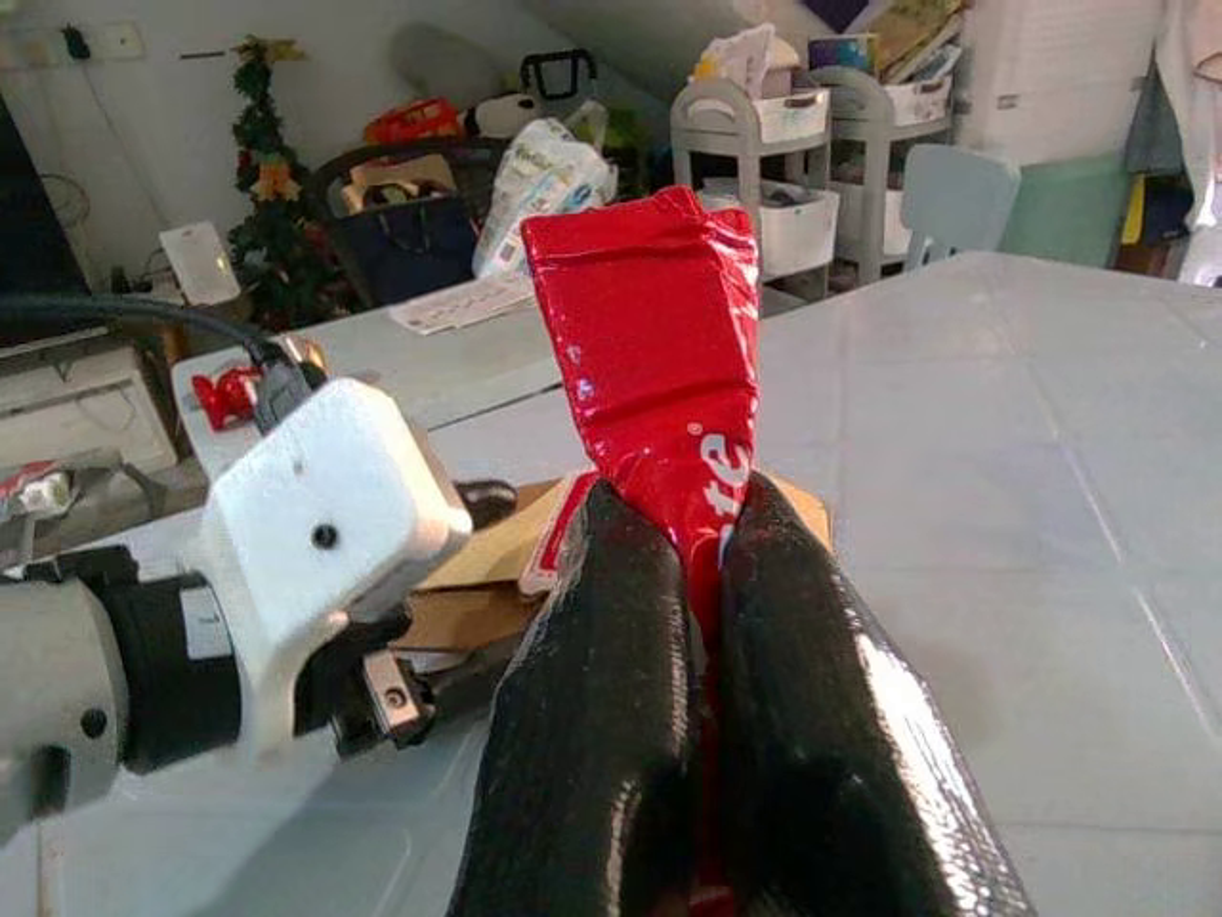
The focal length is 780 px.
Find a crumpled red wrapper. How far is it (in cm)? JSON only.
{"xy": [648, 327], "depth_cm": 9.3}
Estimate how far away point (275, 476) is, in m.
0.180
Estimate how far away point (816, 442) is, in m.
0.408
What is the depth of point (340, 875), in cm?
21.0
